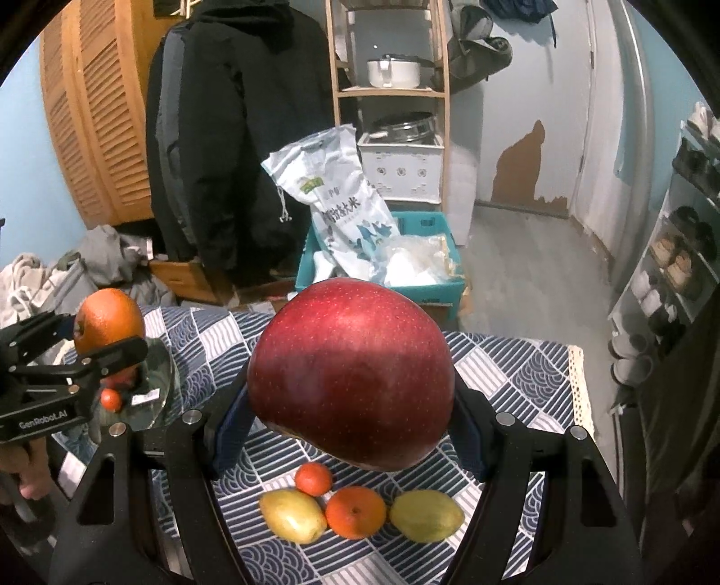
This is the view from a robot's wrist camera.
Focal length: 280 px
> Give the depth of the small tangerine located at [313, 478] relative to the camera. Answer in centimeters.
~26.1 cm
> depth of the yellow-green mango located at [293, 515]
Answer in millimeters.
~212 mm
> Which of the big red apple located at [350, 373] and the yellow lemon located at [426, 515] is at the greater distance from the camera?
the yellow lemon
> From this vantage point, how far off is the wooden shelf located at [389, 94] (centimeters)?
~56.6 cm
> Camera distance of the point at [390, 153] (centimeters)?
~63.7 cm
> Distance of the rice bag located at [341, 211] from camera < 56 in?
yes
